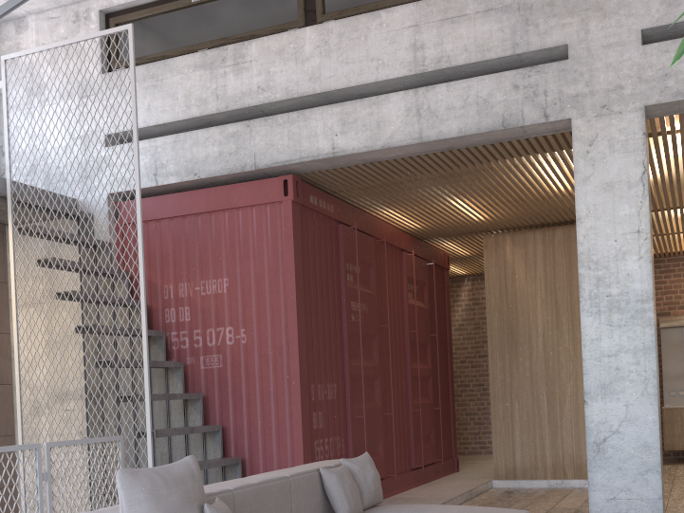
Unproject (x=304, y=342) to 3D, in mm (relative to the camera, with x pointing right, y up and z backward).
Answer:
(-336, -761, -7363)

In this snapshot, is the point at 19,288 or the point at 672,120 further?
the point at 19,288

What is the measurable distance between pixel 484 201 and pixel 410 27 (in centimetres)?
252

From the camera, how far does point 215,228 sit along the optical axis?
7764mm

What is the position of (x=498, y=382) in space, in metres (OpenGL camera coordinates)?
(1.97, -1.57, -10.29)

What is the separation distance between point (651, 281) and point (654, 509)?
1.67 meters

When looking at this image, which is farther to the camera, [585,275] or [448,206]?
[448,206]

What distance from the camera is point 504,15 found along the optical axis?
680 cm

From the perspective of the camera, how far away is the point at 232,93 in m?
7.73

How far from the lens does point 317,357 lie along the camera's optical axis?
25.0ft

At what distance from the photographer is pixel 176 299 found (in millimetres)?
7841

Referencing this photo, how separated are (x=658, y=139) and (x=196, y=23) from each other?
4.25 meters

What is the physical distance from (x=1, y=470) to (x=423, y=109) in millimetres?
5187

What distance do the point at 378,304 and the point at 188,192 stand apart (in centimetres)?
250

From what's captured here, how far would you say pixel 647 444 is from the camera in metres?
5.89

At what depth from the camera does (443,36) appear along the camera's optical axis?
6.99 metres

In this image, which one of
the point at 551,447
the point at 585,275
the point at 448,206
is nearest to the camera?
the point at 585,275

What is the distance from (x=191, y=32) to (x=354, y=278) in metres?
2.74

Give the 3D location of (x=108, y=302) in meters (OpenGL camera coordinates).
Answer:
(-2.03, -0.40, -7.35)

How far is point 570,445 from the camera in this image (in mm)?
9824

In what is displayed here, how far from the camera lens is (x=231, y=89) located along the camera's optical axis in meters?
7.74

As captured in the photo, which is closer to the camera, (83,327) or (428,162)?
(83,327)

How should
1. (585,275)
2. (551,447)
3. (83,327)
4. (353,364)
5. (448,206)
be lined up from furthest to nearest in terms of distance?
(551,447), (448,206), (353,364), (83,327), (585,275)
